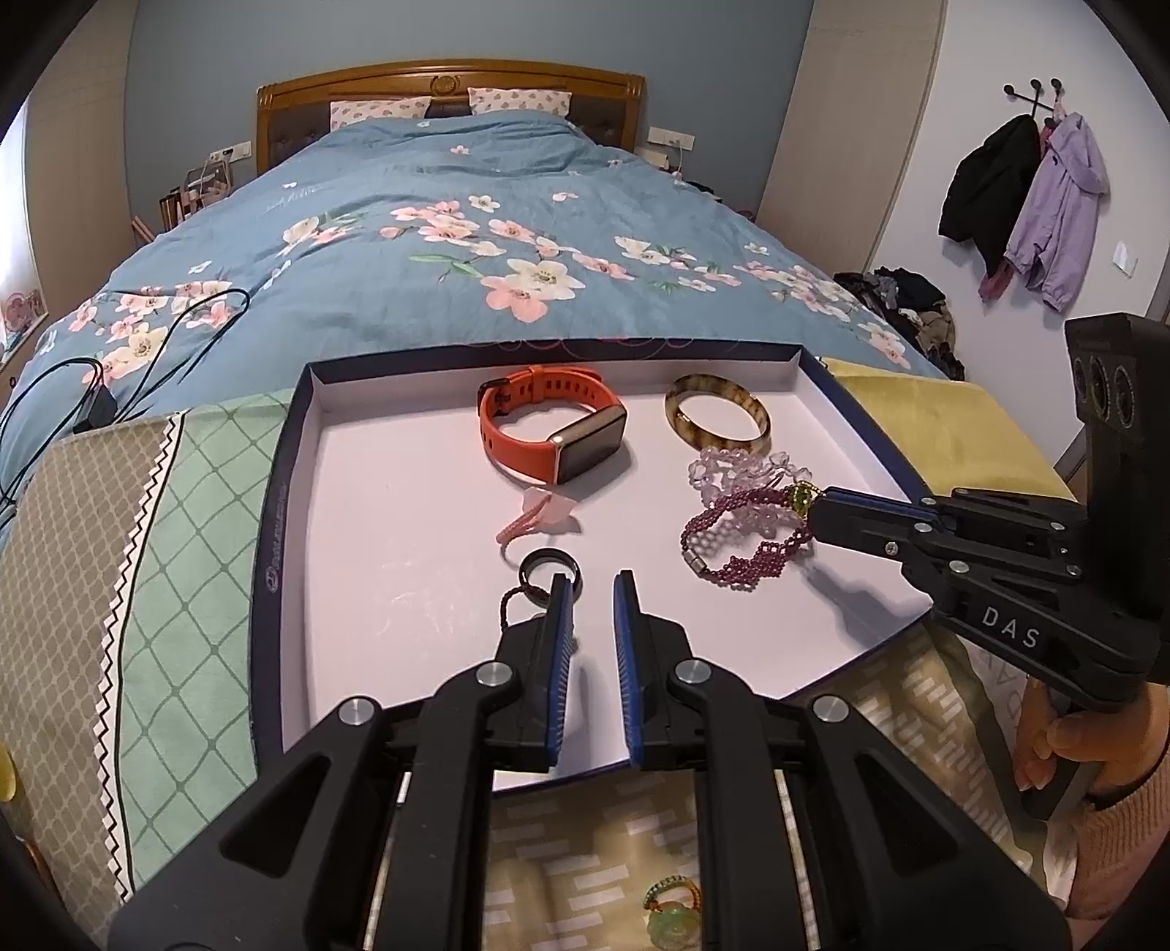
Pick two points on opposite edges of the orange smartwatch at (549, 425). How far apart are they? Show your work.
Actual size: about 6.2 cm
Opposite edges: (480, 425), (624, 425)
Size in pixels = 624 - 480 = 144 px
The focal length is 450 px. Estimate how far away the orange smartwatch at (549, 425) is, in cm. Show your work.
Depth = focal length * actual size / size in pixels = 450 * 6.2 / 144 = 19.4 cm
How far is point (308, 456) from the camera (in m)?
0.17
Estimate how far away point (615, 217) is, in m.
0.85
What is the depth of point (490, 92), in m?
1.33
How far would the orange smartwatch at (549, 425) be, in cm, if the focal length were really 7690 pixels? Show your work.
Depth = focal length * actual size / size in pixels = 7690 * 6.2 / 144 = 331.1 cm
